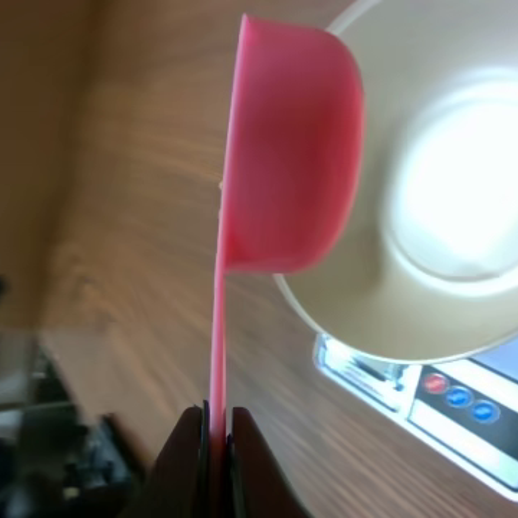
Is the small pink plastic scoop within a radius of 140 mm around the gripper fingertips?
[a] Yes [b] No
a
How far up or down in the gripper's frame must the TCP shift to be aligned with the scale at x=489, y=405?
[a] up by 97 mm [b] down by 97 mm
b
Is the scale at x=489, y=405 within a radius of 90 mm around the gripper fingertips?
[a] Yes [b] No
b
